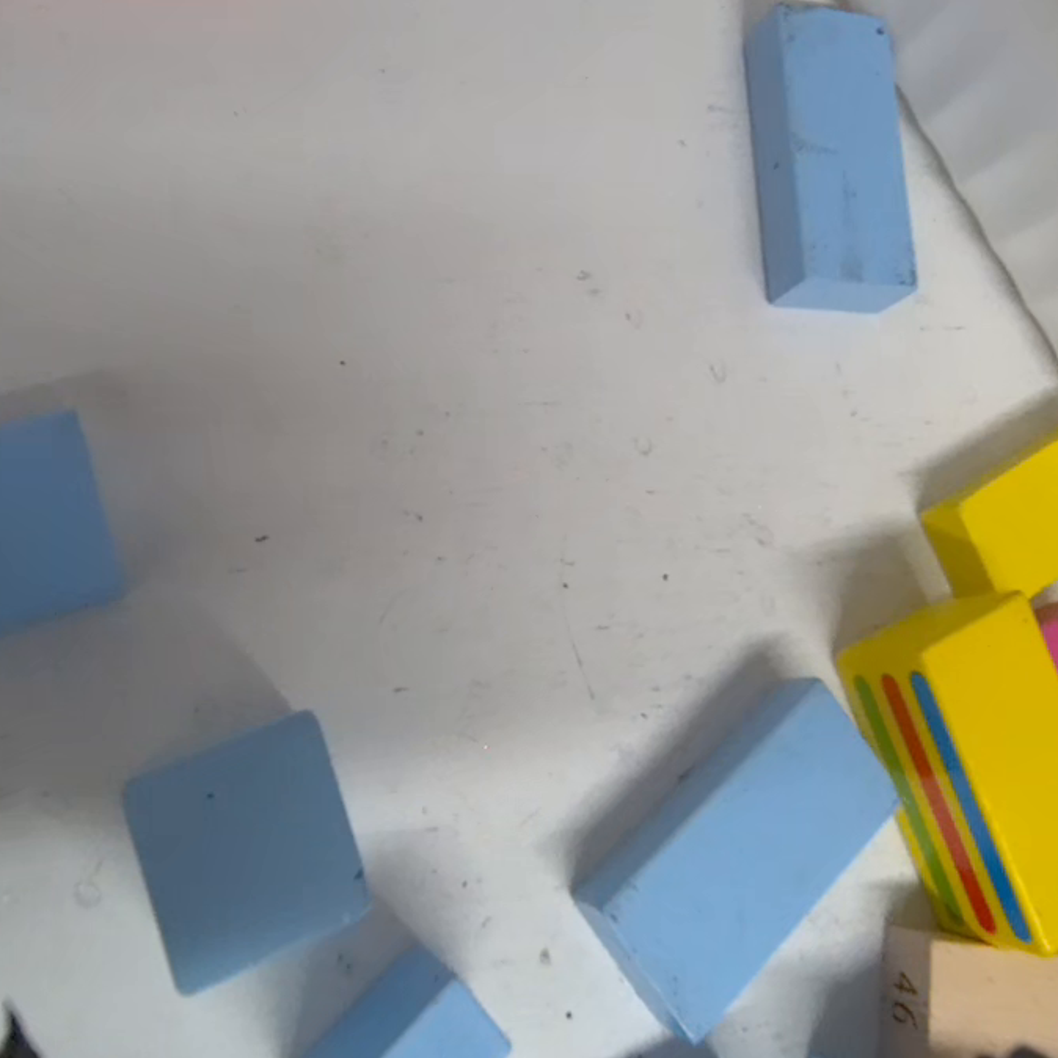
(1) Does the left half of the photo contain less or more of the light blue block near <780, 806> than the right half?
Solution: Less
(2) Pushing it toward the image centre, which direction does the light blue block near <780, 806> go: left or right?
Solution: Left
